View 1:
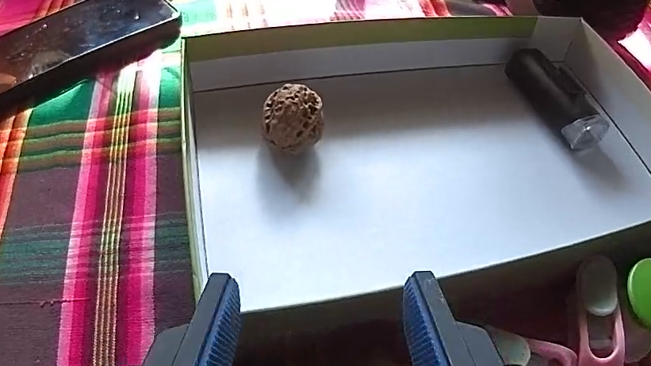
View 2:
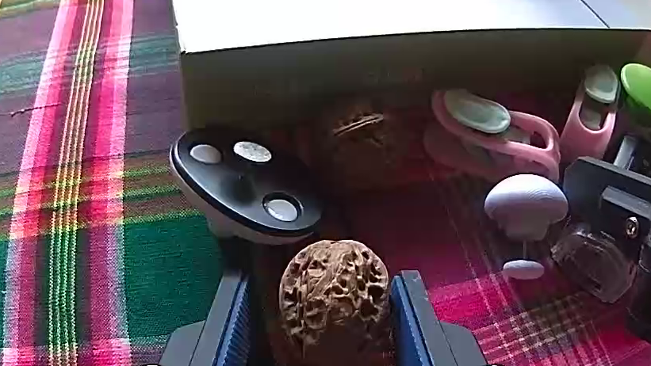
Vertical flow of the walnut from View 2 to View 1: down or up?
up

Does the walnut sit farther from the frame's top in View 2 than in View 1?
yes

